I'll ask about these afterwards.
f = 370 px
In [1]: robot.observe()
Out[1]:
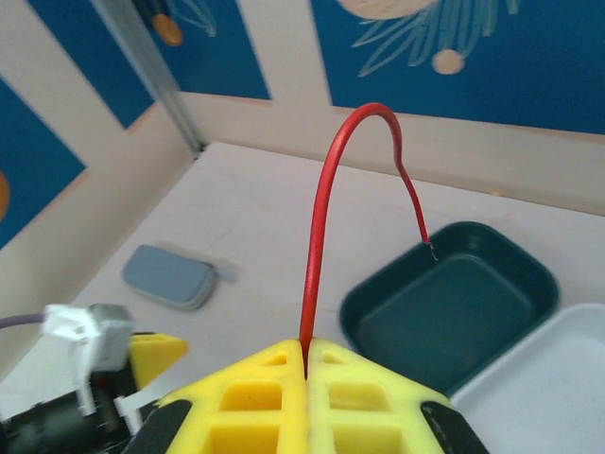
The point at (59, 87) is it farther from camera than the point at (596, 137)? Yep.
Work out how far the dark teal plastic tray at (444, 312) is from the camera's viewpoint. Roughly 49.8 cm.
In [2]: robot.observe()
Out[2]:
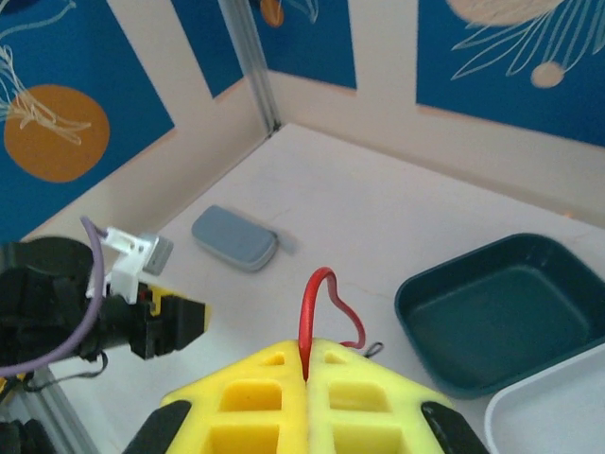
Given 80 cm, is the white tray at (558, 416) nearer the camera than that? Yep.
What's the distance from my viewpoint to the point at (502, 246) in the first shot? Roughly 47.9 cm.
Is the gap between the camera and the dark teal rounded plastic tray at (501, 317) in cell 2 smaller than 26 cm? Nope.
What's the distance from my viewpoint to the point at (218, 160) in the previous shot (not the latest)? Roughly 83.1 cm.
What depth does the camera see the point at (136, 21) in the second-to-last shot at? Roughly 69.1 cm.
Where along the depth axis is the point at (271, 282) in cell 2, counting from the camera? Roughly 62.5 cm.
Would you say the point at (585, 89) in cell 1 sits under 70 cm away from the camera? Yep.
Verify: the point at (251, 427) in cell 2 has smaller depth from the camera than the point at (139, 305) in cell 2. Yep.
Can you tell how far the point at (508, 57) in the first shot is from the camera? Roughly 44.0 cm.
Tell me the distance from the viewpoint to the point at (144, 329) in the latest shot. Roughly 37.6 cm.
